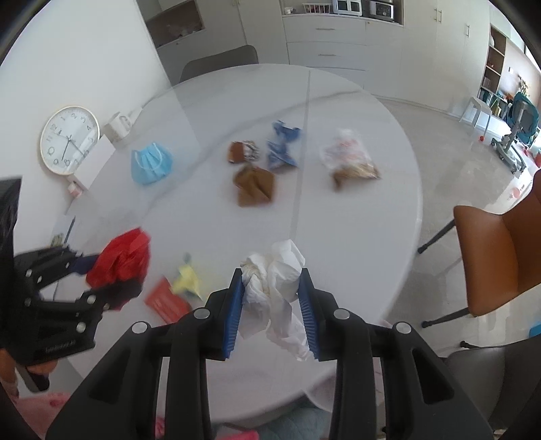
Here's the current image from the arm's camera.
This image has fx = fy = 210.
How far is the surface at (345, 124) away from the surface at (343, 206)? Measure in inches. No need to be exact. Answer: 9 in
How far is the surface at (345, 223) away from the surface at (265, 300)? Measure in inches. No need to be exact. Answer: 9 in
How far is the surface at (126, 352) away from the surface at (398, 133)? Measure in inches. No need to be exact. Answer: 21 in
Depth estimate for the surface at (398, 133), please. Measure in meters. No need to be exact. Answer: 0.38 m
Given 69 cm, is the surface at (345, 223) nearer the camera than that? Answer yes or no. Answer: Yes
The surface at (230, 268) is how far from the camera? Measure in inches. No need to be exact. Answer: 11 in
